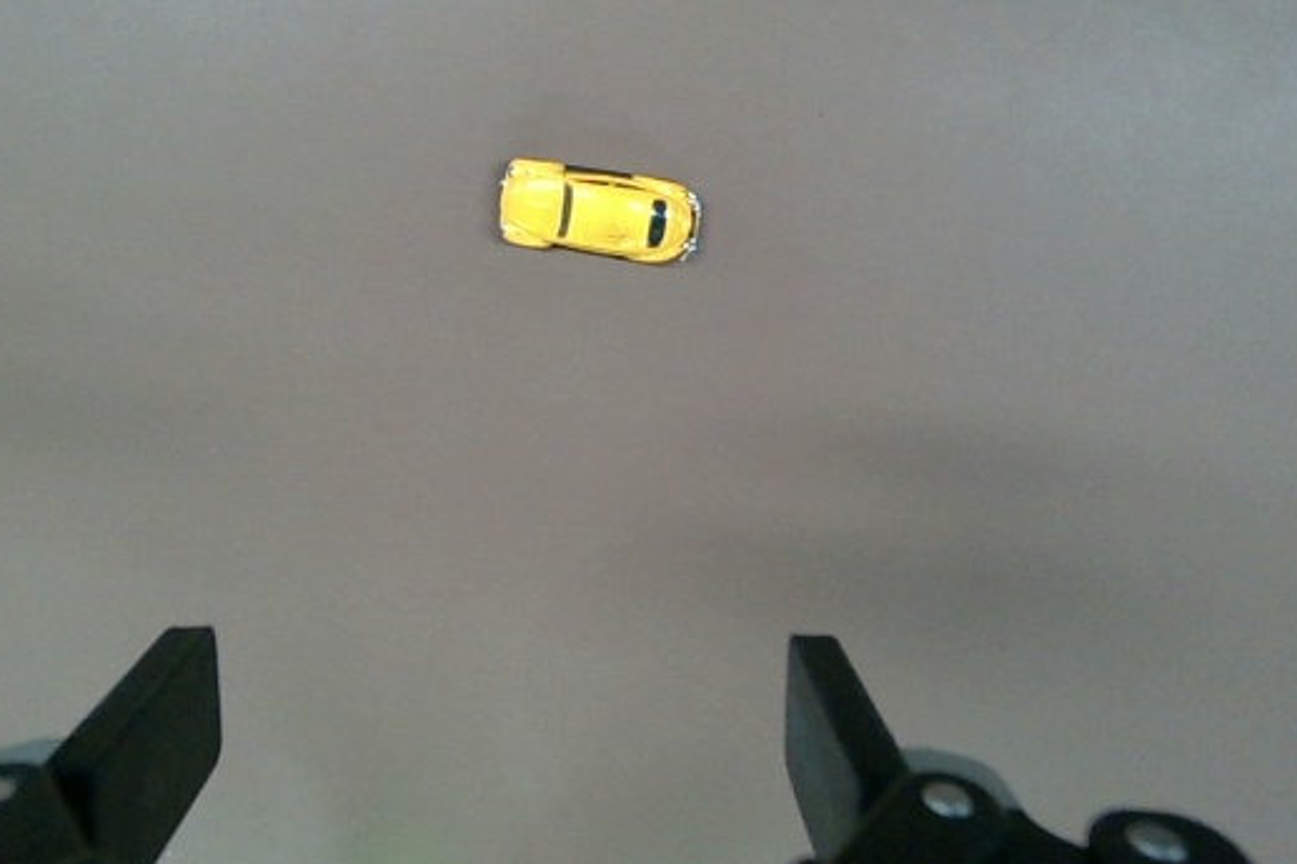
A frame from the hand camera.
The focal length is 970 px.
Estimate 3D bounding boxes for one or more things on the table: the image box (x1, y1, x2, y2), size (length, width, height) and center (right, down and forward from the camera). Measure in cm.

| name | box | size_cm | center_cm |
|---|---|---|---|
| yellow toy car | [498, 158, 701, 263] | [10.7, 4.6, 3.9] | [-2.6, -12.1, 52.1] |

